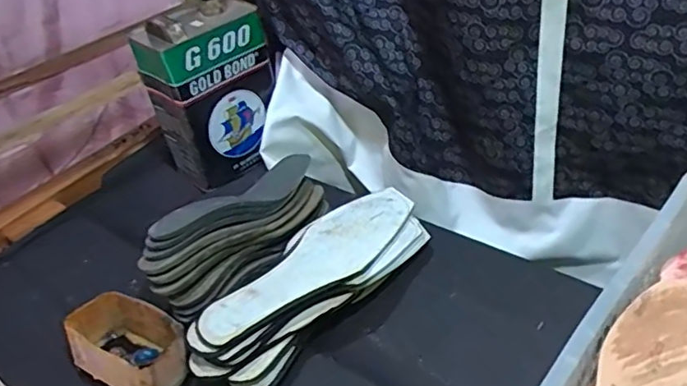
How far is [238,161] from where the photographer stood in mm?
918

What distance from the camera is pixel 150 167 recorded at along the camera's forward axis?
39.03 inches

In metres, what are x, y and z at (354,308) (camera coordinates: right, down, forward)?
(0.014, 0.140, 0.702)

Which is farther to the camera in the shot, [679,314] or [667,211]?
[667,211]

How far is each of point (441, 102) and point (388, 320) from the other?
370mm

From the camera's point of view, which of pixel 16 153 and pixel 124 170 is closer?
pixel 124 170

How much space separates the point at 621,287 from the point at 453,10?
16.69 inches

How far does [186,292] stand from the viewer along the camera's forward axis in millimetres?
659

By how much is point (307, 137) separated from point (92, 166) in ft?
1.281

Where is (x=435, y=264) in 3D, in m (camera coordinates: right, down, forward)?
(0.115, 0.089, 0.713)

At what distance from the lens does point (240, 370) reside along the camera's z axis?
0.594 metres

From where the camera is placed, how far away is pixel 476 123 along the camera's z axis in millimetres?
843

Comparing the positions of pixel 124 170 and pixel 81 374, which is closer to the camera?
pixel 81 374

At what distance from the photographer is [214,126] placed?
2.810 ft

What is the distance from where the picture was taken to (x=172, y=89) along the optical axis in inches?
33.10

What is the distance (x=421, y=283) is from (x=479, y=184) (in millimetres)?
262

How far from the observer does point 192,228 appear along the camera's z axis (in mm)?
648

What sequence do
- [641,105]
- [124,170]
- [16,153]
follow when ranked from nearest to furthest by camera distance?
1. [641,105]
2. [124,170]
3. [16,153]

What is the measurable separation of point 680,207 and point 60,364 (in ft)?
2.303

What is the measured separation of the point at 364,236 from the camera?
0.683 m

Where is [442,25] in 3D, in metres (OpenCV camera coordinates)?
(0.135, -0.228, 0.781)

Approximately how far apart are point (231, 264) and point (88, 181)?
441mm

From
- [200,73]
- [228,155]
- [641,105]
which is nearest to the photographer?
[641,105]
